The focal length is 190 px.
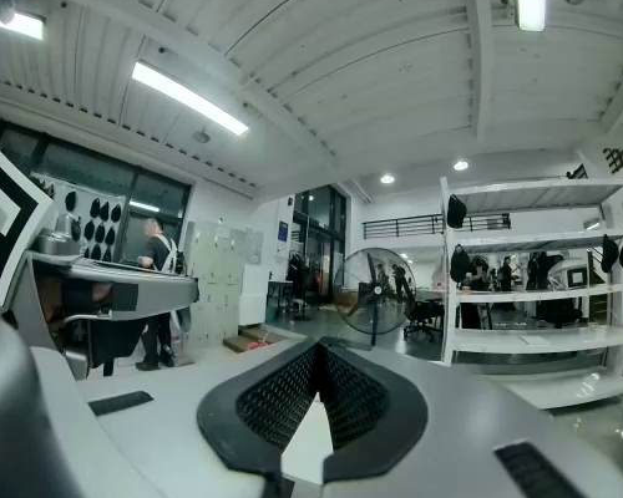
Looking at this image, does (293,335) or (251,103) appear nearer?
(251,103)

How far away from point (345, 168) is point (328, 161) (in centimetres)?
27.7

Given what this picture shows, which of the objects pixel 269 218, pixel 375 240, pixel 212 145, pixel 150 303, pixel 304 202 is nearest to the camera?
pixel 150 303

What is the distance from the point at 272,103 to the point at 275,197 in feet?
6.46

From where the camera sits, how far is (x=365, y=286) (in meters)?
1.65

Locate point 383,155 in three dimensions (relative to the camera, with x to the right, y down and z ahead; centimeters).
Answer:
(94.4, -125.2, 224.4)

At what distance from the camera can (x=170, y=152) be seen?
235.4 centimetres

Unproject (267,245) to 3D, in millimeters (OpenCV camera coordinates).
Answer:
(-944, -64, 3966)

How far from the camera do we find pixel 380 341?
7.697 ft

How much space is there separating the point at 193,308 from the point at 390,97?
3.46 metres

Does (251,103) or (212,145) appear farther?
(212,145)

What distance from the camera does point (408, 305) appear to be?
5.051 ft

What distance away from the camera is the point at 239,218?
3.46m

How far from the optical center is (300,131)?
1998mm

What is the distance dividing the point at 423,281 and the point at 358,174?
5566mm

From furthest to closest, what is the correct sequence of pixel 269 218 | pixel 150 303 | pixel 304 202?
1. pixel 304 202
2. pixel 269 218
3. pixel 150 303

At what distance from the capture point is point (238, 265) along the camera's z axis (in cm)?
295.5

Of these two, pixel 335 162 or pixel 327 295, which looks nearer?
pixel 335 162

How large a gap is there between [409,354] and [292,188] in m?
3.02

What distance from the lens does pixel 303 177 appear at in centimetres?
303.0

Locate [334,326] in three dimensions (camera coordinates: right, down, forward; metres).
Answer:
(0.408, 1.404, 3.235)

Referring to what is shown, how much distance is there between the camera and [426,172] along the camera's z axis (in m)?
5.88

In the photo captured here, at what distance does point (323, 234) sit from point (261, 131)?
433.9cm
